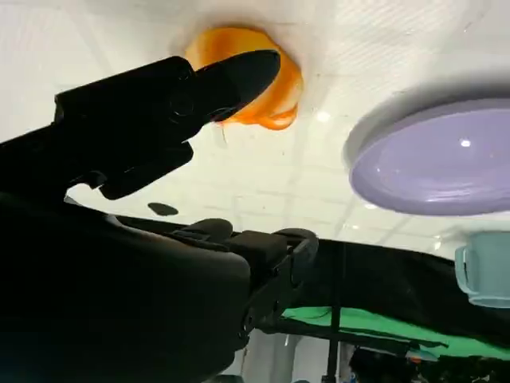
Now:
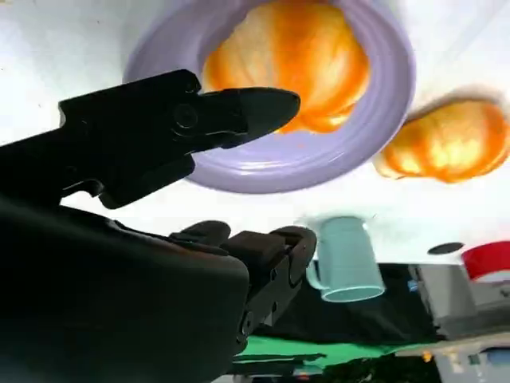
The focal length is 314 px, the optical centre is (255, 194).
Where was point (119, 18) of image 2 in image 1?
[362, 114]
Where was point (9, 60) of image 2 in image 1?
[280, 133]
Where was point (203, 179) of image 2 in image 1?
[385, 202]
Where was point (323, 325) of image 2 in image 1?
[449, 317]
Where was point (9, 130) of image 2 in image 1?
[256, 165]
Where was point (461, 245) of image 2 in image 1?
out of view
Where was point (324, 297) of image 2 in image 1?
[471, 300]
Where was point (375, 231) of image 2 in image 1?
out of view
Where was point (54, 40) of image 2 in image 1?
[313, 124]
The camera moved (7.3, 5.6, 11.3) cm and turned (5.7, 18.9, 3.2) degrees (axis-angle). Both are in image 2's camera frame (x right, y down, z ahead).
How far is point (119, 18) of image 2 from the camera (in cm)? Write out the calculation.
Same point in image 1: (362, 114)
Lens distortion: small
With the camera's turn undone = (362, 114) rotated by (-5.7, -18.9, -3.2) degrees = (250, 147)
Shift in x = 250 − 119 = 131 px
Pixels from centre = 250 − 255 = -5 px
Depth = (focal length × move right − pixels from centre × move ahead) / shift = (314 × 7.3 − (-5) × 11.3) / 131 = (2292.2 − (-56.5)) / 131 = 2348.7 / 131 = 17.9 cm
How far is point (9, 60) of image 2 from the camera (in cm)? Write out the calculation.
Same point in image 1: (280, 133)
Lens distortion: small
With the camera's turn undone = (280, 133) rotated by (-5.7, -18.9, -3.2) degrees = (172, 165)
Shift in x = 172 − 9 = 163 px
Pixels from centre = 172 − 255 = -83 px
Depth = (focal length × move right − pixels from centre × move ahead) / shift = (314 × 7.3 − (-83) × 11.3) / 163 = (2292.2 − (-937.9)) / 163 = 3230.1 / 163 = 19.8 cm
